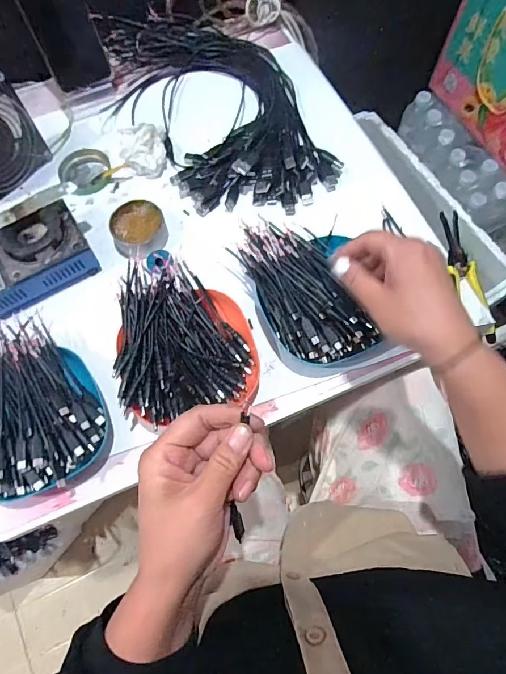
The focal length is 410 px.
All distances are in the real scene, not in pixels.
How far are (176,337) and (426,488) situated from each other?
1.050ft

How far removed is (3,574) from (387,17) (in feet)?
4.175

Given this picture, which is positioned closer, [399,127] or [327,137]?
[327,137]

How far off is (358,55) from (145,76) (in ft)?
1.829

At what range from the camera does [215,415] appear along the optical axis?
0.899 feet

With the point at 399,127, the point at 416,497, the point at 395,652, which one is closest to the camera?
the point at 395,652

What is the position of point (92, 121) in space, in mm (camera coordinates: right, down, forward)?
(-220, -293, 591)

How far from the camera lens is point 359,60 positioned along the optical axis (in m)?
0.952

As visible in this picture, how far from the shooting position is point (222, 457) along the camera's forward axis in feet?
0.854

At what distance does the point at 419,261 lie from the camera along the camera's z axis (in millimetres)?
308

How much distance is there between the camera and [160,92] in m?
0.597

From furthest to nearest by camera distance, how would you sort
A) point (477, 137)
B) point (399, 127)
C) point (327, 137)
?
point (399, 127), point (477, 137), point (327, 137)

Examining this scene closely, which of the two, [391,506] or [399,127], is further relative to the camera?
[399,127]

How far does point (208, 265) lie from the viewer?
19.55 inches

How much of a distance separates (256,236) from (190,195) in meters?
0.131

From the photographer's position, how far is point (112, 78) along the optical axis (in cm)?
59.4

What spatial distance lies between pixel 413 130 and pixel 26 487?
41.14 inches

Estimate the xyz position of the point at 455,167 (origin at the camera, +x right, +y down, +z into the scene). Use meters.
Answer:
(0.426, -0.351, 0.896)

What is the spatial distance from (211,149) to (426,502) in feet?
1.643

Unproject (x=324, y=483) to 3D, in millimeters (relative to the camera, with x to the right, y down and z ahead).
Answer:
(93, 191, 520)

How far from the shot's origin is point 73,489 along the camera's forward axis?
0.396 m

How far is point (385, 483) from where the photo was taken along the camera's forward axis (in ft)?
1.497

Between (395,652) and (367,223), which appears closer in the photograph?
(395,652)
